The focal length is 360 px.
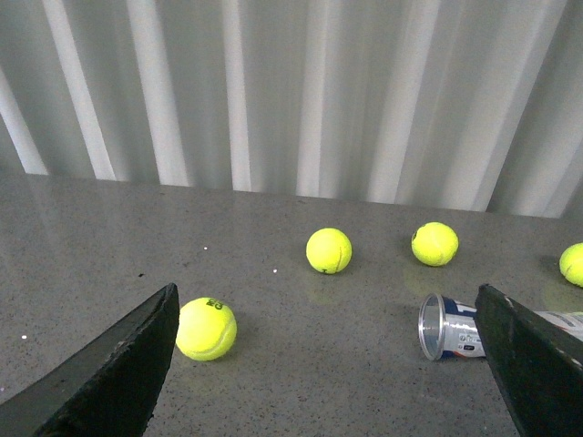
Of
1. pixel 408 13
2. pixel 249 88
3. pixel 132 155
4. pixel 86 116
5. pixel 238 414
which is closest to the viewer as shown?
pixel 238 414

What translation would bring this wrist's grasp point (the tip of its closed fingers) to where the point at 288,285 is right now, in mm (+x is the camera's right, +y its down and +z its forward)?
(-13, 67, 420)

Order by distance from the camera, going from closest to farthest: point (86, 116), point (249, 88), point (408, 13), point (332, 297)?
1. point (332, 297)
2. point (408, 13)
3. point (249, 88)
4. point (86, 116)

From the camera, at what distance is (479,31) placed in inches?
23.17

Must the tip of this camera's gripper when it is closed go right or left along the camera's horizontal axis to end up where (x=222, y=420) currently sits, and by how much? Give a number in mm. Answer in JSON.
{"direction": "left", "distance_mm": 75}

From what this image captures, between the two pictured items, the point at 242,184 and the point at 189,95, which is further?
the point at 242,184

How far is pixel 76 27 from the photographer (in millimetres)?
610

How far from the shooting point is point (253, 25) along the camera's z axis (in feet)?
1.959

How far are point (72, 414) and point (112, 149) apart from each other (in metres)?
0.782

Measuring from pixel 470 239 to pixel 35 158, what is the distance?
2.946ft

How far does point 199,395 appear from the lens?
36.8cm

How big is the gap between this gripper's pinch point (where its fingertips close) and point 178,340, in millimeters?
326

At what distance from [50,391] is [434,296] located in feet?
1.395

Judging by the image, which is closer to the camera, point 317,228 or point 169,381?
point 169,381

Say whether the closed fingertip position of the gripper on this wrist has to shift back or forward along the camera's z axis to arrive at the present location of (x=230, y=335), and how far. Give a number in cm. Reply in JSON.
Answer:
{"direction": "forward", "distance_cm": 29.4}

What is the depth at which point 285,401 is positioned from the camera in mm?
369

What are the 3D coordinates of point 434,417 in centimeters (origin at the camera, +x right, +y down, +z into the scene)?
(14.5, 19.5, 36.4)

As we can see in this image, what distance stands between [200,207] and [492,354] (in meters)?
0.652

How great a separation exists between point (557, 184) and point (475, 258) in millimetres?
254

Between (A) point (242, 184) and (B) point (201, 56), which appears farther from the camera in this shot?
(A) point (242, 184)

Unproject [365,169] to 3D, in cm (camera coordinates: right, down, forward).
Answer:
(15.1, -11.0, 73.9)

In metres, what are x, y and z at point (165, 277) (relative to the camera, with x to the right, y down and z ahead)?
(-0.181, 0.077, 0.522)

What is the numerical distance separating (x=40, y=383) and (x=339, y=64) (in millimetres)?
647

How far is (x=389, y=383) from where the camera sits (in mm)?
393

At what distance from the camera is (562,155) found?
65.7 cm

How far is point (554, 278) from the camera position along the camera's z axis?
1.867ft

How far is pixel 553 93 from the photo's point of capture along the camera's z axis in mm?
629
